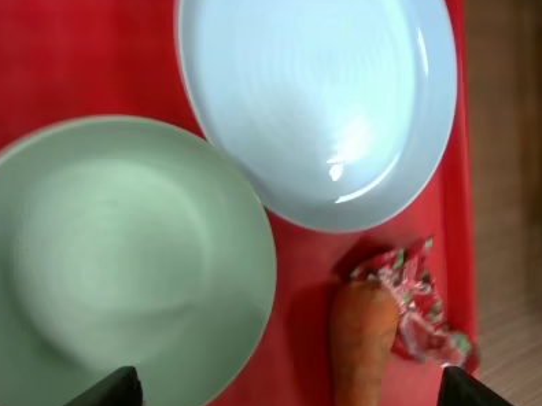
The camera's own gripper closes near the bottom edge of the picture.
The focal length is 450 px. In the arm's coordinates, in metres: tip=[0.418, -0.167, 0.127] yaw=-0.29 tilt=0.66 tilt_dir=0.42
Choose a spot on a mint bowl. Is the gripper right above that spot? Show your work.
Mint bowl: pixel (102, 272)
Spot straight below the gripper: (147, 291)
Offset right in the picture ≈ -0.020 m
Offset up in the picture ≈ 0.010 m
Picture right, in the arm's axes = (cos(yaw), sin(yaw)) = (cos(-0.29), sin(-0.29)) = (0.958, -0.286)
Picture up, in the arm's axes = (-sin(yaw), cos(yaw)) = (0.286, 0.958)
Move = offset right · picture right + offset up · picture up = -0.020 · (0.958, -0.286) + 0.010 · (0.286, 0.958) = (-0.016, 0.015) m
Goal = tip + move = (0.418, -0.167) + (-0.016, 0.015) = (0.402, -0.152) m
Distance to move = √((-0.016)² + 0.015²) = 0.022 m
Lined up (within 0.02 m)? 0.022 ≥ 0.02, so no
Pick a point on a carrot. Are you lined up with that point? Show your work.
Carrot: pixel (358, 369)
Spot straight below the gripper: (147, 291)
Offset right in the picture ≈ 0.111 m
Offset up in the picture ≈ -0.049 m
Picture right, in the arm's axes = (cos(yaw), sin(yaw)) = (cos(-0.29), sin(-0.29)) = (0.958, -0.286)
Picture up, in the arm's axes = (-sin(yaw), cos(yaw)) = (0.286, 0.958)
Move = offset right · picture right + offset up · picture up = 0.111 · (0.958, -0.286) + (-0.049) · (0.286, 0.958) = (0.092, -0.079) m
Goal = tip + move = (0.418, -0.167) + (0.092, -0.079) = (0.510, -0.246) m
Distance to move = √(0.092² + (-0.079)²) = 0.121 m
Lined up (within 0.02 m)? 0.121 ≥ 0.02, so no
